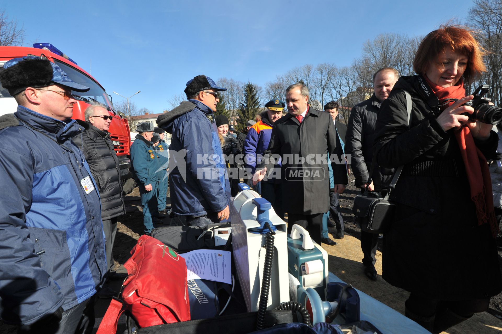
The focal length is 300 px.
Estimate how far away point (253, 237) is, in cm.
91.6
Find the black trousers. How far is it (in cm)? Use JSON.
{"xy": [369, 246], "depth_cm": 242.2}
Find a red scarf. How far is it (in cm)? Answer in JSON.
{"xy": [471, 161], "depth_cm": 120.6}
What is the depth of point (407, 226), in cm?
128.5
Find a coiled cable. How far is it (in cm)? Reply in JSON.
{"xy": [266, 277], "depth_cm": 90.9}
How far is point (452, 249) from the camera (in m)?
1.228
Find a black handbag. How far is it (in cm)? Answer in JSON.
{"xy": [374, 201], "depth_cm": 132.0}
